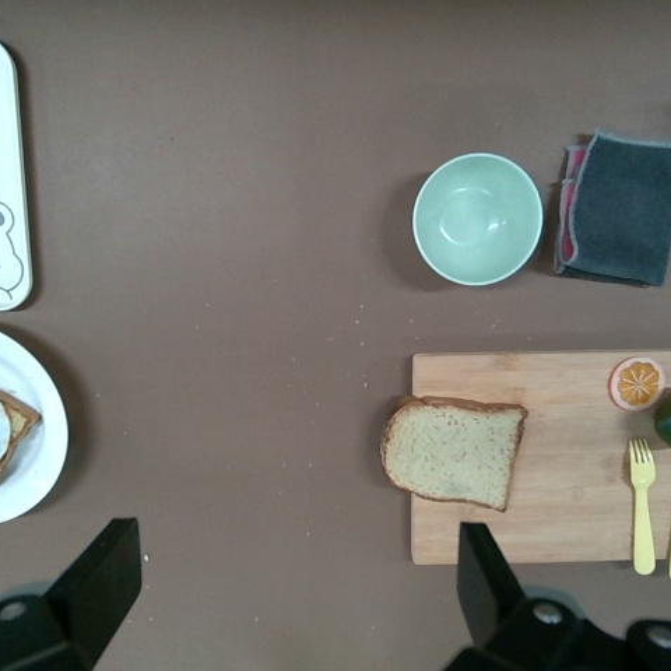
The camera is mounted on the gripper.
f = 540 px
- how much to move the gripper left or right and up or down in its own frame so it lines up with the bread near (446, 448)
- 12.4 cm to the right / 10.0 cm down
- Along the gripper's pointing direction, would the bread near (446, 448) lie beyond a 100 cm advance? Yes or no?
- no
